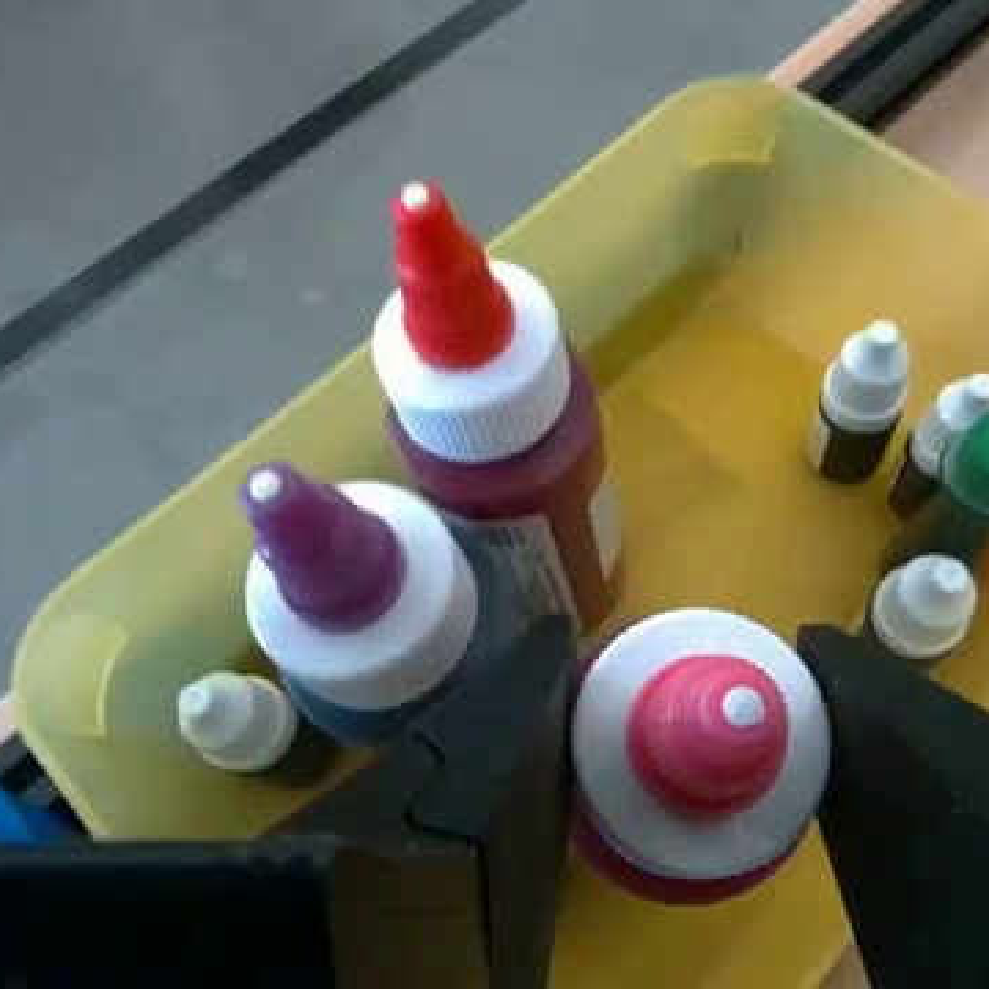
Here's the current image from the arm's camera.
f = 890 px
Question: If the pink cap at (712, 712) is ranked as less distant from the camera than the white lid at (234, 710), is that ranking correct or wrong?
Answer: correct

Question: Panning which way, left or right, would carry the yellow tray at (748, 232) out of view before it ever reaches the centre?
Answer: left

Question: If the red-capped bottle at (498, 435) were nudged slightly to the left in the image, would the gap between it and the pink cap at (712, 712) in the photo shrink?
Answer: no

Question: If the pink cap at (712, 712) tows the white lid behind it, which way is the pair heading in the image, left or right?
Answer: right

Question: If you tore the picture into two strips with a vertical tear separating the white lid from the red-capped bottle at (498, 435), which strip would the white lid be on, the left or right strip?
Answer: left

Question: Reading the image line by line, starting at the top like a page of text, which of the white lid or the red-capped bottle at (498, 435) comes earlier?
Answer: the red-capped bottle

